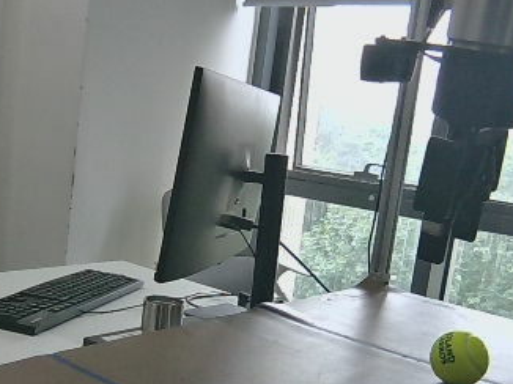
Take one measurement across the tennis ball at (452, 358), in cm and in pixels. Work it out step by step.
True size ≈ 6.6 cm
Edges: (430, 358), (488, 358)
Size in the image = 488 - 430 = 58 px
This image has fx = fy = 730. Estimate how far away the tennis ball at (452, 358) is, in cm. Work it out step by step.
Depth = focal length · true size / size in the image = 730 · 6.6 / 58 = 83.1 cm
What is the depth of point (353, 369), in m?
0.89
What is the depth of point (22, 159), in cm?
258.6
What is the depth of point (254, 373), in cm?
83.5
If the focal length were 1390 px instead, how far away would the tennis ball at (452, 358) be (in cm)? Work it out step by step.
Depth = focal length · true size / size in the image = 1390 · 6.6 / 58 = 158.2 cm
